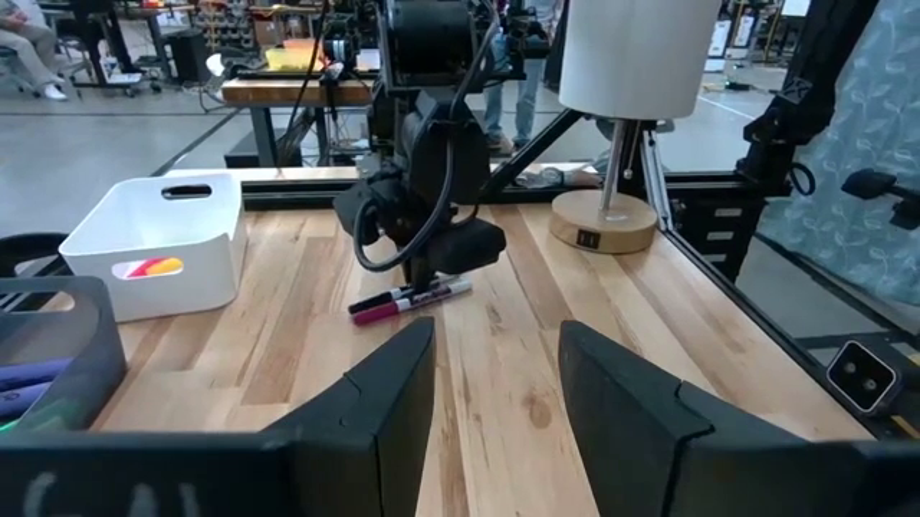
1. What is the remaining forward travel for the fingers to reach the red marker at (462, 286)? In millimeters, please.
375 mm
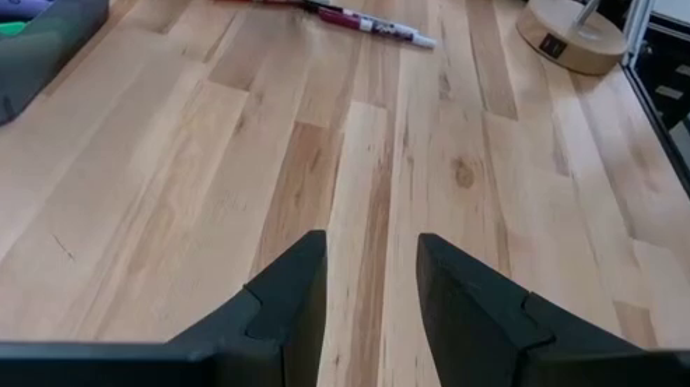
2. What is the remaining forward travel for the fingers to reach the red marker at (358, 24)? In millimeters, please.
435 mm
